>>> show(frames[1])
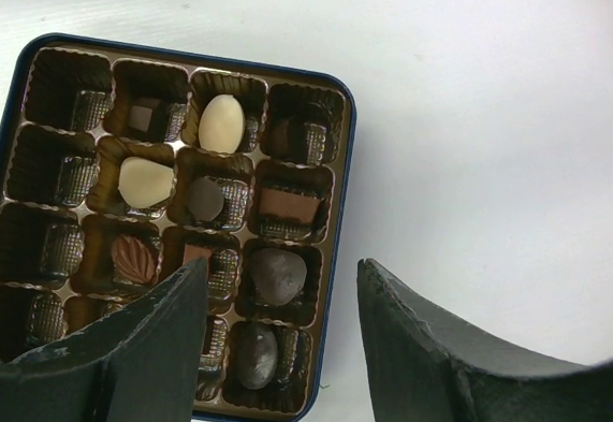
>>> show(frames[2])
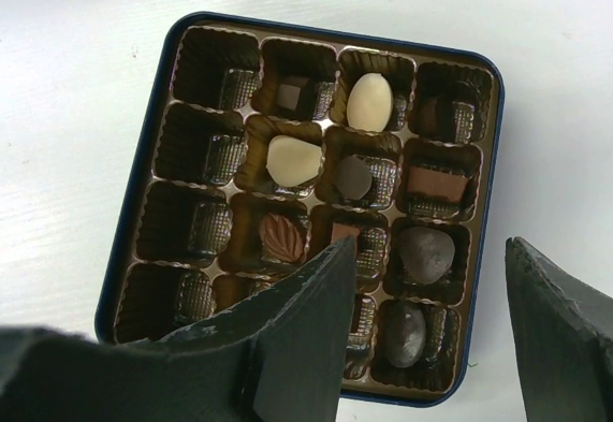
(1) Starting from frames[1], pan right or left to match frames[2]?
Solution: Left
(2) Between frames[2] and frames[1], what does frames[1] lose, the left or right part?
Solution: Left
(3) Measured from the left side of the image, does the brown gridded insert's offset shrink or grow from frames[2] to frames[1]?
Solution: Shrink
